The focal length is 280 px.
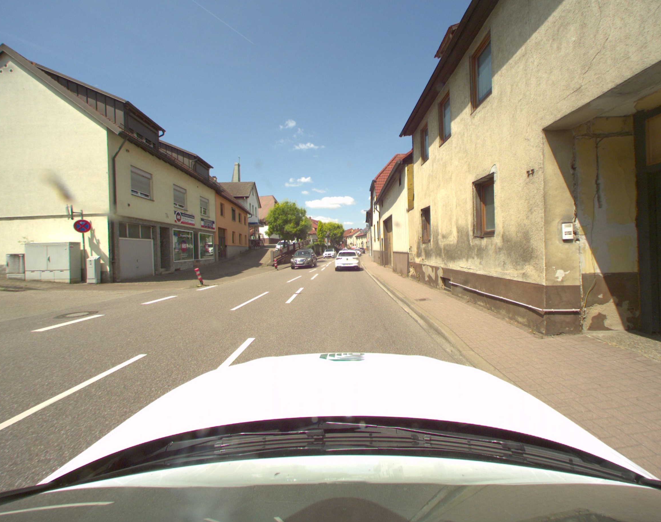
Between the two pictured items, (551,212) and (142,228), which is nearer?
(551,212)

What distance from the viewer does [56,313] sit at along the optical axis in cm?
779

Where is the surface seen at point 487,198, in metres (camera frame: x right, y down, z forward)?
(3.44, -1.35, 5.88)

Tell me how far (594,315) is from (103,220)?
669 inches

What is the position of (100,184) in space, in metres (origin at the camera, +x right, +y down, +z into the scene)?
(-10.40, -3.45, 12.66)

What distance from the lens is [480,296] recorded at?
19.3 feet

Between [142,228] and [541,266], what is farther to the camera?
[142,228]

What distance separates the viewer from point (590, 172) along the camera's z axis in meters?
3.97

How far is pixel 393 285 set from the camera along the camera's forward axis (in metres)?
10.4

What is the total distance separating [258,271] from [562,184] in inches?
793

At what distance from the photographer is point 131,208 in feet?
46.7

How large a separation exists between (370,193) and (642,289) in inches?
985

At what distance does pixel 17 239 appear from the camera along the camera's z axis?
43.2ft

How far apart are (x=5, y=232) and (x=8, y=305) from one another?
7.42 m

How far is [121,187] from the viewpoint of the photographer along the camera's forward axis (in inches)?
533

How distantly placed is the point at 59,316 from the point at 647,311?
39.2 ft

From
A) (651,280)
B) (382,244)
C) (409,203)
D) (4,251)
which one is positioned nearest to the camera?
(651,280)

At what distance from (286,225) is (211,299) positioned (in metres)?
22.6

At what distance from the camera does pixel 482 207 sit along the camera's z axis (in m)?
6.02

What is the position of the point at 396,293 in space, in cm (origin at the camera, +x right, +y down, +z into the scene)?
(208, 99, 860)

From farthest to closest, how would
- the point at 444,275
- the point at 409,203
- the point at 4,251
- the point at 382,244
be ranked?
the point at 382,244 → the point at 4,251 → the point at 409,203 → the point at 444,275

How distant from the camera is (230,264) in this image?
83.6ft

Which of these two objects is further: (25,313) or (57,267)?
(57,267)
